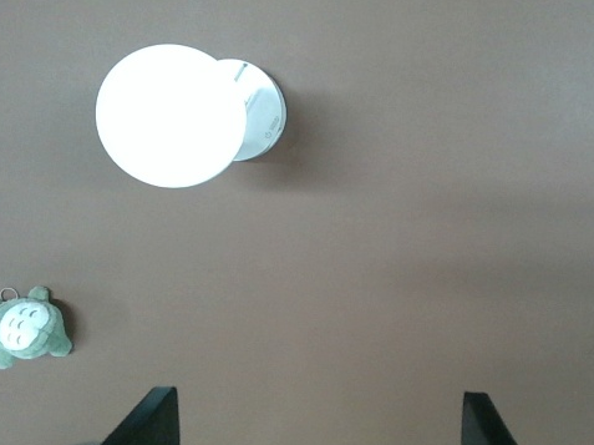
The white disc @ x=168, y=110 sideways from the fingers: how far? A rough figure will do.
Roughly 13 centimetres left for the white disc @ x=168, y=110.
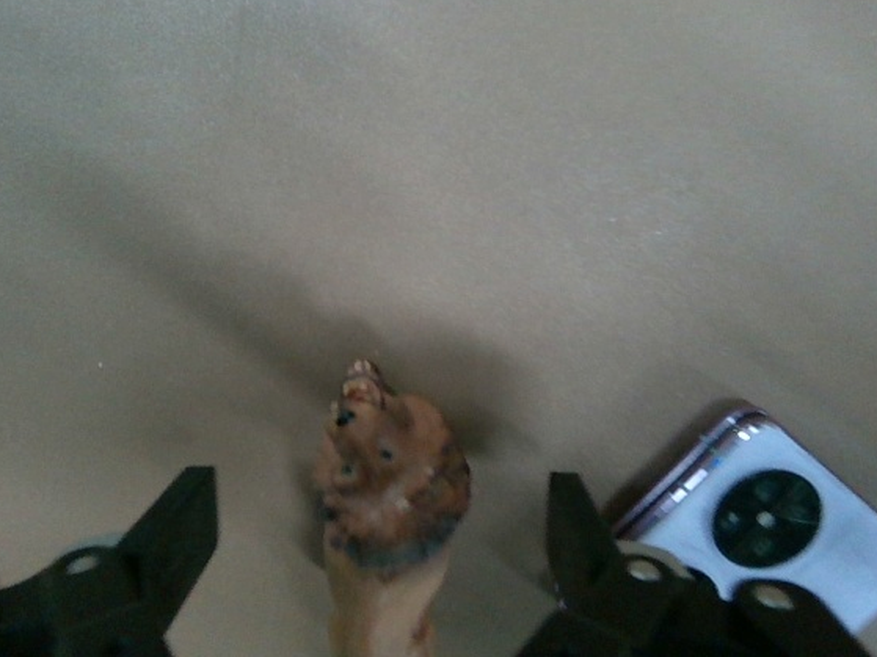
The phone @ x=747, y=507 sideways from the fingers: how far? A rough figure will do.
Roughly 10 centimetres right for the phone @ x=747, y=507.
